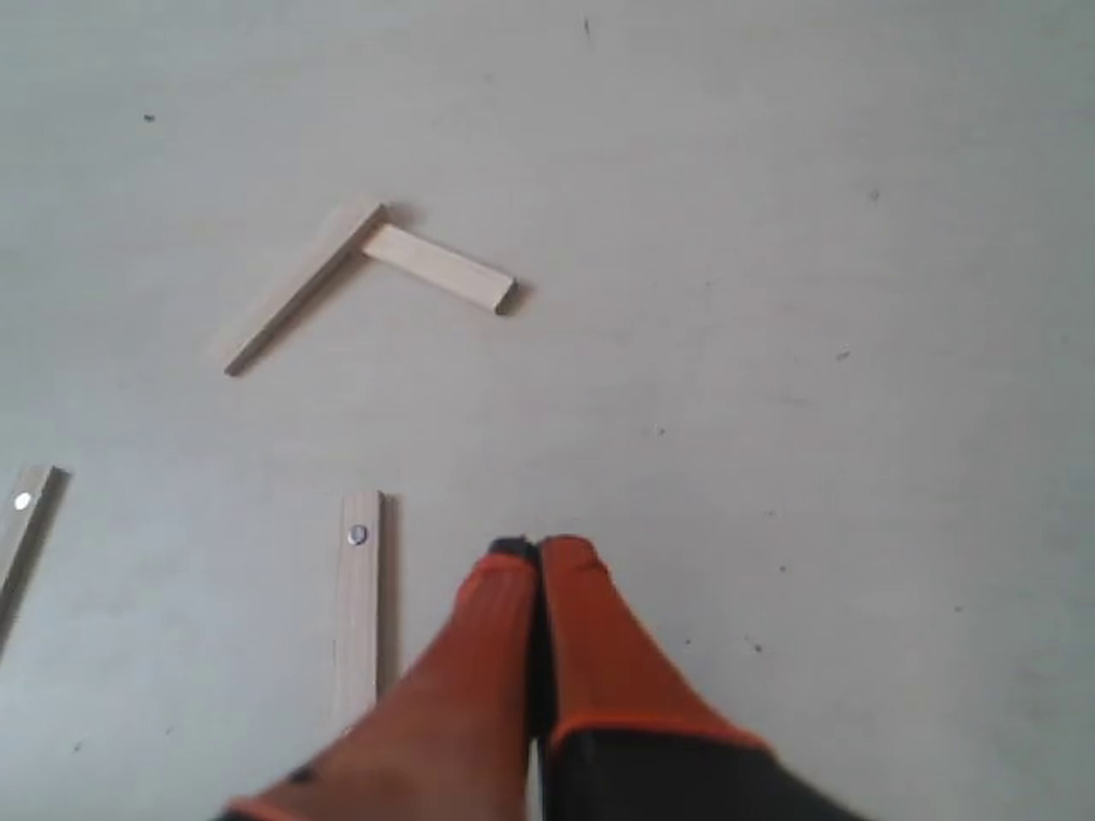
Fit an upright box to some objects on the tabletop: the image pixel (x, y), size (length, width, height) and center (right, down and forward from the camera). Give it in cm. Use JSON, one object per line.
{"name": "wooden block", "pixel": [346, 228], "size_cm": [10.5, 2.3, 1.6], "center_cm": [-11.8, -6.0, 40.2]}

